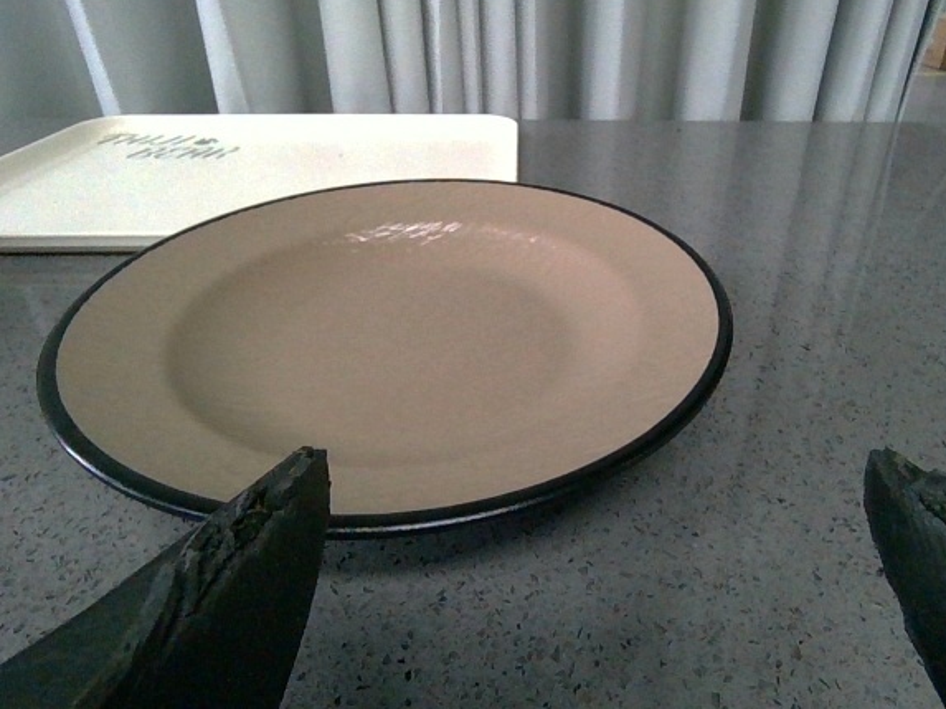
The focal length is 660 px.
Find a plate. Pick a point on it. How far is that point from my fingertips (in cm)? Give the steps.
Where the fingertips would meet: at (580, 468), depth ≈ 10.0 cm
Plate: at (413, 346), depth ≈ 26.6 cm
Ahead = object depth - fingertip depth = 26.6 - 10.0 = 16.6 cm
Right of the fingertips ≈ -5.4 cm
Down from the fingertips ≈ -1.2 cm
Total distance = √(ahead² + right² + down²) = √(16.6² + (-5.4)² + (-1.2)²) = 17.5 cm
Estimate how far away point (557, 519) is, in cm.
20.5
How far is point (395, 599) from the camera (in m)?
0.180
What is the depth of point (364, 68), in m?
0.622
